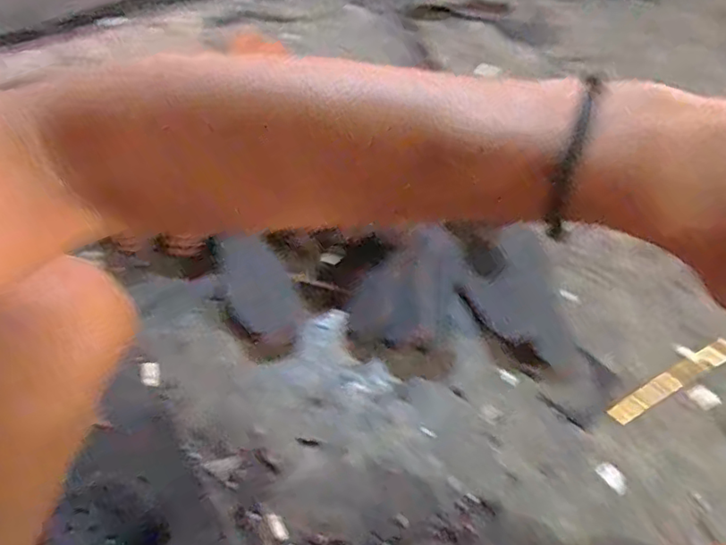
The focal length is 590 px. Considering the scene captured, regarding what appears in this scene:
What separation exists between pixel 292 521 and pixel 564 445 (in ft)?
1.109

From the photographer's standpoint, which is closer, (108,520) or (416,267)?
(108,520)

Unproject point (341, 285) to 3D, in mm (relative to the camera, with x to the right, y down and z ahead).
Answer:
(-29, 18, 797)

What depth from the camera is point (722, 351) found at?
79.4 cm

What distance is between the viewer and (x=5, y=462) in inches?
14.22

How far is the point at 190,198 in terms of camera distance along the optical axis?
0.235m

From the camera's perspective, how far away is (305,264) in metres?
0.816

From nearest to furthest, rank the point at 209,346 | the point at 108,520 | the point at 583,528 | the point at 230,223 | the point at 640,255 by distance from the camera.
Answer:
the point at 230,223 < the point at 108,520 < the point at 583,528 < the point at 209,346 < the point at 640,255

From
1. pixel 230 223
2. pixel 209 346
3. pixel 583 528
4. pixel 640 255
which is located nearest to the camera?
pixel 230 223

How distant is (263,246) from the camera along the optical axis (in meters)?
0.824

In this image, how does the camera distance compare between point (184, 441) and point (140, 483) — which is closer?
point (140, 483)

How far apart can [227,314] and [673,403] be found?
60.4cm

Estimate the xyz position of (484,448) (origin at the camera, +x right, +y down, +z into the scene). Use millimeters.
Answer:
(146, 213, 712)

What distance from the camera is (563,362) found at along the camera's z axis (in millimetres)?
776

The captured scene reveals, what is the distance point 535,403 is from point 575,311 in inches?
6.05

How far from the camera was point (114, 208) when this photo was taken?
0.766ft

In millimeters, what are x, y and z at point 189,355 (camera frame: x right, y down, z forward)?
(-220, 106, 756)

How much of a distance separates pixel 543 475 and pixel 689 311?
0.342 meters

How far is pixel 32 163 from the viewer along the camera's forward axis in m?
0.219

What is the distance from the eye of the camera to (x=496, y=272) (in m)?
0.804

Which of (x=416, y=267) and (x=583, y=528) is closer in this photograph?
(x=583, y=528)

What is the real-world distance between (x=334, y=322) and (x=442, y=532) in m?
0.281
